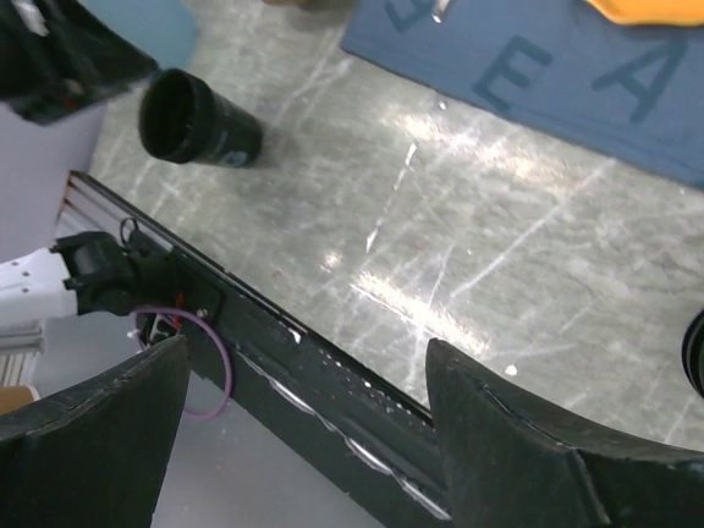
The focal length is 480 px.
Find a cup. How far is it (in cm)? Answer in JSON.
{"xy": [179, 100], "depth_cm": 50.5}
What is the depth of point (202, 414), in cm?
60.9
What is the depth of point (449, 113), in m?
0.436
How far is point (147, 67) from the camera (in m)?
0.388
